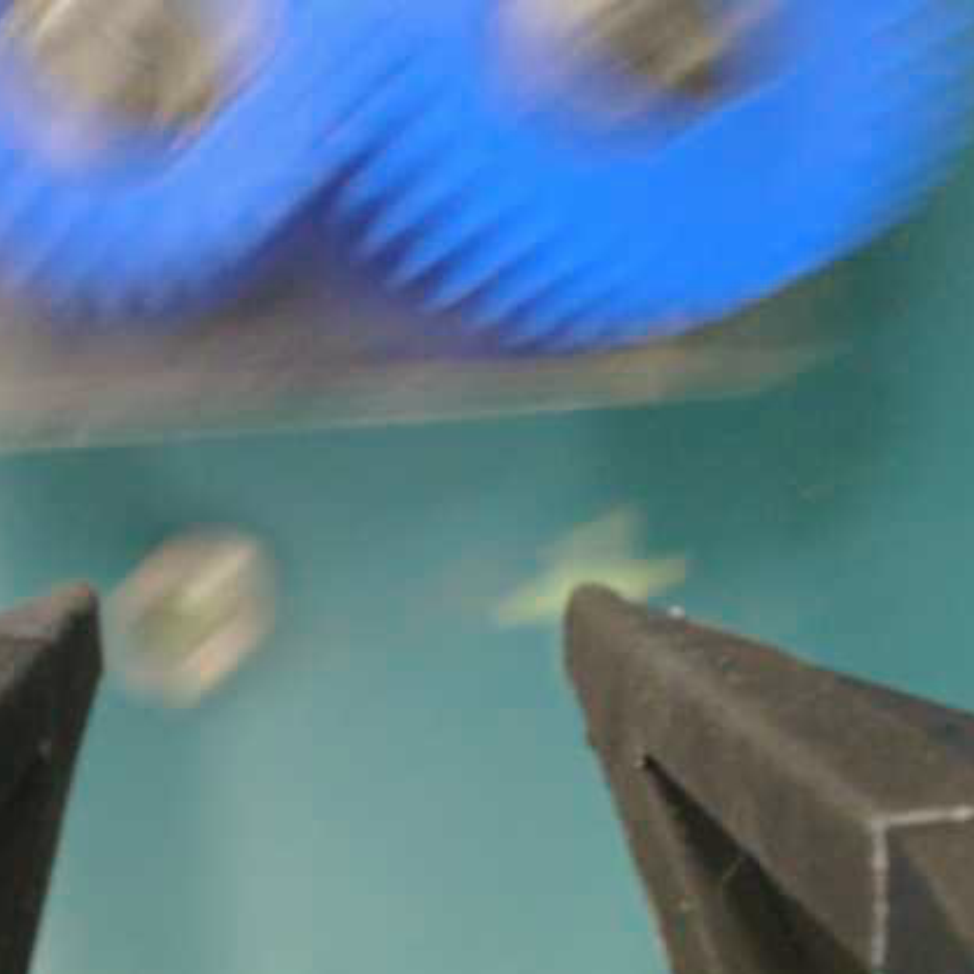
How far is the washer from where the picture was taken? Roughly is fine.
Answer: 25 centimeters
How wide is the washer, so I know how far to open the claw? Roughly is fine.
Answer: 3 centimeters
